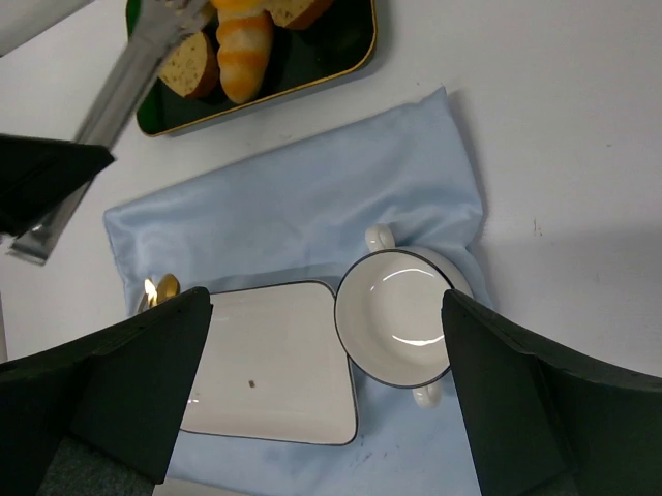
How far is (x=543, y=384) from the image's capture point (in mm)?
72

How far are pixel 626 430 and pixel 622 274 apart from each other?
285 mm

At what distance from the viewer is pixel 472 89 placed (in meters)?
0.33

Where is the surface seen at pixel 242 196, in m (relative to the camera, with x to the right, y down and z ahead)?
(-0.104, -0.051, 0.434)

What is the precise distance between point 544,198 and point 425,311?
4.98 inches

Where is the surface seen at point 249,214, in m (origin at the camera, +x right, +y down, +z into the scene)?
(-0.096, -0.032, 0.432)

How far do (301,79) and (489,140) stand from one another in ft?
0.62

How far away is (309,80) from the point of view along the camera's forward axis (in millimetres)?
387

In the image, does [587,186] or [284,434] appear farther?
[284,434]

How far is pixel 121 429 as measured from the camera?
0.303 ft

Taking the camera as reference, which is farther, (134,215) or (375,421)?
(134,215)

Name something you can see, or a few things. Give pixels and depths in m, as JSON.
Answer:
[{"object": "cloth", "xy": [311, 186], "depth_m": 0.391}, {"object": "cup", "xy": [398, 311], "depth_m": 0.346}, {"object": "tray", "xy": [362, 57], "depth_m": 0.360}]

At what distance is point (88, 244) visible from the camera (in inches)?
22.90

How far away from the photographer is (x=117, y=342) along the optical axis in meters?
0.09

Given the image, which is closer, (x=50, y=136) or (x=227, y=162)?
(x=227, y=162)

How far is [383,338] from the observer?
0.35 metres

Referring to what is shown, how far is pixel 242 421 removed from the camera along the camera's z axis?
437 mm

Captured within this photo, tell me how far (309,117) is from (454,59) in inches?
5.62
